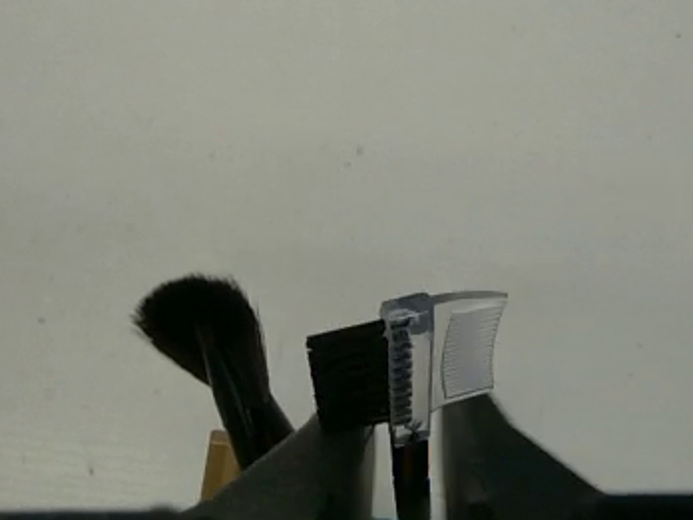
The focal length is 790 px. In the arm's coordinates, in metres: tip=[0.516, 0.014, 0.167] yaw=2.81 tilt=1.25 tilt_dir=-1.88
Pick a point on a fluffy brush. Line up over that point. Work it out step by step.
Fluffy brush: pixel (204, 321)
Spot straight below the gripper: (403, 381)
Error right in the picture: about -0.046 m
Error up in the picture: about 0.019 m
Picture right, in the arm's axes = (cos(yaw), sin(yaw)) = (cos(2.81), sin(2.81)) = (-0.946, 0.326)
Picture up, in the arm's axes = (-sin(yaw), cos(yaw)) = (-0.326, -0.946)
Move = error right * picture right + error up * picture up = -0.046 * (-0.946, 0.326) + 0.019 * (-0.326, -0.946) = (0.037, -0.033) m
Target = tip + move = (0.516, 0.014) + (0.037, -0.033) = (0.553, -0.019) m
Length of the move = sqrt(0.037^2 + (-0.033)^2) = 0.050 m
Lined up already (within 0.02 m)? 0.050 >= 0.02, so no
